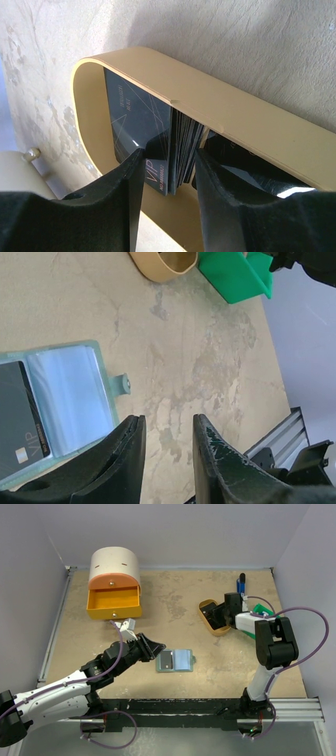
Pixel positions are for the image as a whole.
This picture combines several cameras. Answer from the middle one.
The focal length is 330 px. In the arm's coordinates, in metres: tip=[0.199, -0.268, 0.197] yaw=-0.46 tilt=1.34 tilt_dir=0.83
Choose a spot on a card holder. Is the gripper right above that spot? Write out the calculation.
Card holder: at (73, 390)
Going straight down, the gripper lands at: (0, 453)
Gap right in the image ~ 0.054 m
Gap up in the image ~ 0.064 m
Image right, in the arm's axes = (cos(yaw), sin(yaw)) = (cos(-0.46), sin(-0.46)) = (0.896, -0.444)
Image up, in the arm's axes = (-sin(yaw), cos(yaw)) = (0.444, 0.896)
Move = gap right * image right + gap up * image up = 0.054 * (0.896, -0.444) + 0.064 * (0.444, 0.896) = (0.077, 0.033) m
New position = tip + move = (0.199, -0.268) + (0.077, 0.033) = (0.276, -0.235) m
Distance to move = sqrt(0.077**2 + 0.033**2) = 0.084 m
Lined up (within 0.02 m)? 0.084 >= 0.02, so no
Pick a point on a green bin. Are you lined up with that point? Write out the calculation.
Green bin: at (236, 267)
Going straight down, the gripper lands at: (0, 453)
Gap right in the image ~ 0.275 m
Gap up in the image ~ 0.310 m
Image right, in the arm's axes = (cos(yaw), sin(yaw)) = (cos(-0.46), sin(-0.46)) = (0.896, -0.444)
Image up, in the arm's axes = (-sin(yaw), cos(yaw)) = (0.444, 0.896)
Move = gap right * image right + gap up * image up = 0.275 * (0.896, -0.444) + 0.310 * (0.444, 0.896) = (0.384, 0.156) m
New position = tip + move = (0.199, -0.268) + (0.384, 0.156) = (0.583, -0.112) m
Distance to move = sqrt(0.384**2 + 0.156**2) = 0.414 m
Lined up (within 0.02 m)? 0.414 >= 0.02, so no
